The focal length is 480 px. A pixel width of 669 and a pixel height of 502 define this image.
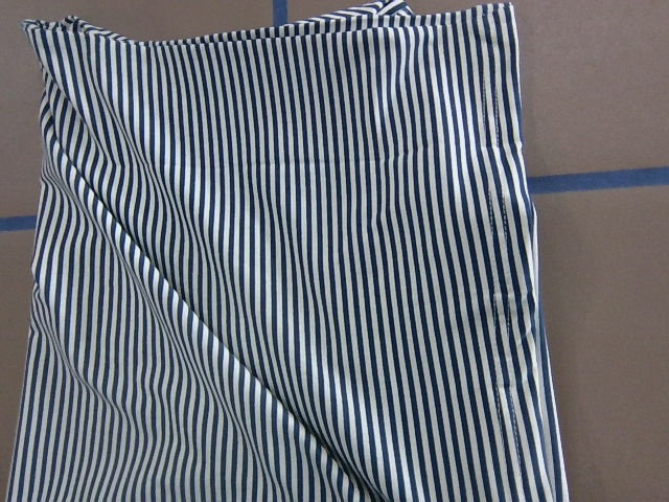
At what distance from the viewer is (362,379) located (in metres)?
0.265

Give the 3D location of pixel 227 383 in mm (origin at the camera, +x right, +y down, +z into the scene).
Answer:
(-61, 75, 271)

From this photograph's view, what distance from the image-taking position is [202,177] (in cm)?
30.1

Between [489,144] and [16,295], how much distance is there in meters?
0.319

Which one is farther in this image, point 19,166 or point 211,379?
point 19,166

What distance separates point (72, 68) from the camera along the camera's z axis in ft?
1.038

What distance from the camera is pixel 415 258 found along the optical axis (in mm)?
269

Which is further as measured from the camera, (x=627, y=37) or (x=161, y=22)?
(x=161, y=22)

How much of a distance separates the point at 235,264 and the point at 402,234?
0.099m

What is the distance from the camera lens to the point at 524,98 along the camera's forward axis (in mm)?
278

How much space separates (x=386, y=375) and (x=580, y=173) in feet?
0.506

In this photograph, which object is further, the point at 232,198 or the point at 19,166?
the point at 19,166

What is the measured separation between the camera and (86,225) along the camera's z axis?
30.9cm

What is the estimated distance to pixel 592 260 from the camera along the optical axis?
0.850 ft

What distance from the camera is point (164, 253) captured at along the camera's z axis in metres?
0.297

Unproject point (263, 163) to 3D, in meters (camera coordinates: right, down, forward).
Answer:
(-0.044, -0.053, 0.298)

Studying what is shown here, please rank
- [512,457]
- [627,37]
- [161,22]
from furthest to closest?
[161,22]
[627,37]
[512,457]

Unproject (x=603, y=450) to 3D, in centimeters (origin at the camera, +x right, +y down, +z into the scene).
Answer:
(13.7, 10.3, 24.7)

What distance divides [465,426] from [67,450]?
0.237 m

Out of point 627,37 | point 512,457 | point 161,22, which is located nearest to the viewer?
point 512,457

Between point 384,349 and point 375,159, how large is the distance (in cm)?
11.1

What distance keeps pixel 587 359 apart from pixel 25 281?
350mm

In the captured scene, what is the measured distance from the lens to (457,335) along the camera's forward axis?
0.844 feet
